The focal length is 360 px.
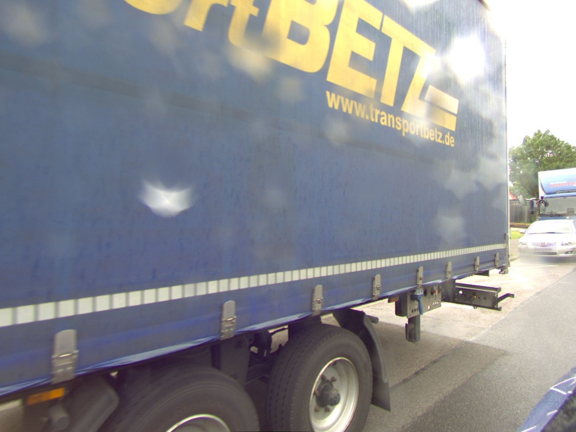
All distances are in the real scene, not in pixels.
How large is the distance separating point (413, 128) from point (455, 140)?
71cm

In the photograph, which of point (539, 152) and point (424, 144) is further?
point (539, 152)

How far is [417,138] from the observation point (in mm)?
2713

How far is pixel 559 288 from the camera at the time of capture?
7.69m

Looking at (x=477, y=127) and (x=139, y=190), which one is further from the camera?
(x=477, y=127)

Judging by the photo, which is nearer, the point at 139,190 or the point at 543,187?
the point at 139,190

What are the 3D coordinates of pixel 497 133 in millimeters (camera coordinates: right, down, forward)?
(2213, -838, 3872)

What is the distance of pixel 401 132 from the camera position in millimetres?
2554

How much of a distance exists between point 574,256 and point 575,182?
6.07 m

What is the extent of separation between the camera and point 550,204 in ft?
58.3

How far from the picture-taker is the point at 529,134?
140ft

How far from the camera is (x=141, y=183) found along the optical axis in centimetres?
128

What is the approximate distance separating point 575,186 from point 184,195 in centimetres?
2005

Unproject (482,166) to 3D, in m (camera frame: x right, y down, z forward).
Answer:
(1.91, -0.47, 3.58)

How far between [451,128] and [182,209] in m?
2.65

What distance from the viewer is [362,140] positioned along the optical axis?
223cm

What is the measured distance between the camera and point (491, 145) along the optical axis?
3.75 m

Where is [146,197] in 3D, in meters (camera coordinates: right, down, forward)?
(-0.47, -0.06, 1.17)

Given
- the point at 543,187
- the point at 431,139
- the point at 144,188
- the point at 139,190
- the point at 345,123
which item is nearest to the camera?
the point at 139,190

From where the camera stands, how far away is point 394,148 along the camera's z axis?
247 centimetres

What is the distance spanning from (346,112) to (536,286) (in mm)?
8077

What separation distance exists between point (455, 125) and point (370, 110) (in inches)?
58.8

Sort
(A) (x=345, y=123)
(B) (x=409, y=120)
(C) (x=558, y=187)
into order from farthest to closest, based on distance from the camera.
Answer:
(C) (x=558, y=187) > (B) (x=409, y=120) > (A) (x=345, y=123)
